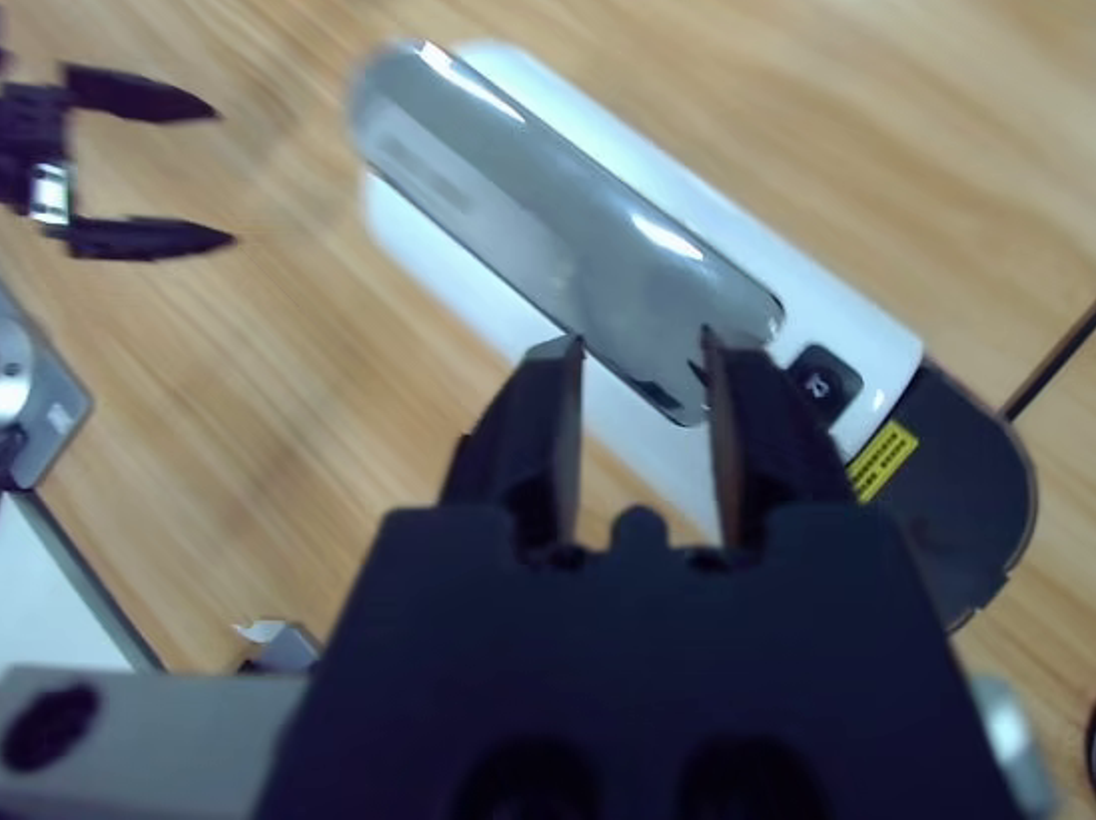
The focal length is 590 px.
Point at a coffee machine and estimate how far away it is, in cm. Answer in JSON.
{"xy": [583, 262], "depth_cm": 18.7}
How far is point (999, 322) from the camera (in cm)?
37.2
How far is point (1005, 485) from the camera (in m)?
0.21
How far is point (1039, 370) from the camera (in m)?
0.36
